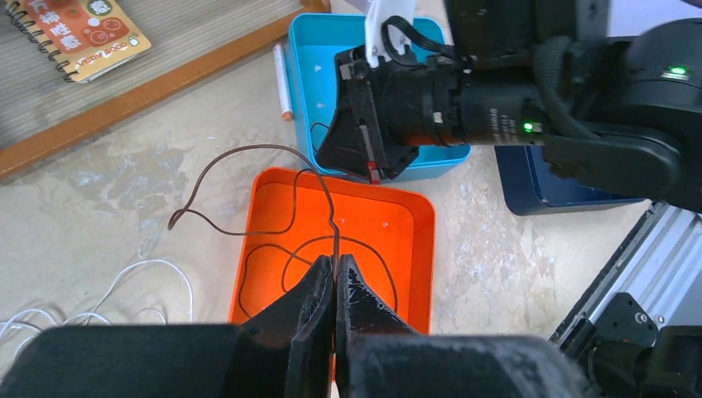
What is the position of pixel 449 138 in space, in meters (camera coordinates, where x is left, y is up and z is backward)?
(-0.062, 0.043, -0.239)

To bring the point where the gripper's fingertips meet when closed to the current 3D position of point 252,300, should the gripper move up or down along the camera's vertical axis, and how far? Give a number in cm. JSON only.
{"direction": "down", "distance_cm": 7.3}

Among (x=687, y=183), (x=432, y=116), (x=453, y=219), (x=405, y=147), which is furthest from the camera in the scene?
(x=453, y=219)

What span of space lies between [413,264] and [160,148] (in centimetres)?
29.8

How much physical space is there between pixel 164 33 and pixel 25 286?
0.931 ft

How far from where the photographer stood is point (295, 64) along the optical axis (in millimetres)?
367

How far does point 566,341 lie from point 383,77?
39.8cm

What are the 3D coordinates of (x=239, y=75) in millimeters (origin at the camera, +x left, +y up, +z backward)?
(135, 146, -408)

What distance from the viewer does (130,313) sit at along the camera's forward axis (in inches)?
12.86

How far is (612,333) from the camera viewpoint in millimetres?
444

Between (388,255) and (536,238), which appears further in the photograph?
(536,238)

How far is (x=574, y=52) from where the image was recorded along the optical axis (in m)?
0.162

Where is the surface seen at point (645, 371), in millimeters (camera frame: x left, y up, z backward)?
(-290, -170, -353)

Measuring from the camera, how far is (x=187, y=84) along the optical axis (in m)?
0.369

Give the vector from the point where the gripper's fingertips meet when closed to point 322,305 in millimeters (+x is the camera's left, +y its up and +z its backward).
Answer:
(1, -1, 59)

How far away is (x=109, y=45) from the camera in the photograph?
1.145 ft

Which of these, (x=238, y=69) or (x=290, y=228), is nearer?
(x=290, y=228)

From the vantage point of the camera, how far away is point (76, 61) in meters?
0.336

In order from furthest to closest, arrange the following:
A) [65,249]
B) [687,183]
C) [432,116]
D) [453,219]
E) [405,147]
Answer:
1. [453,219]
2. [65,249]
3. [405,147]
4. [432,116]
5. [687,183]

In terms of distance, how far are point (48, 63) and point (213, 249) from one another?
247mm

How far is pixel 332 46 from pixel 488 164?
9.94 inches

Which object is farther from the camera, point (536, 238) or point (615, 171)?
point (536, 238)

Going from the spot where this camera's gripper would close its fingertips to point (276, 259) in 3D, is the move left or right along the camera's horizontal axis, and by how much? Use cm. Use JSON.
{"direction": "left", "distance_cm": 7.5}

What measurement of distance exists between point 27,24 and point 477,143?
423 millimetres

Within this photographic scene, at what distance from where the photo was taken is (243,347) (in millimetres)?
35

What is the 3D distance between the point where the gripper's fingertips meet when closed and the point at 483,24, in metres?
0.134

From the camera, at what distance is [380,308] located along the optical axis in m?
0.088
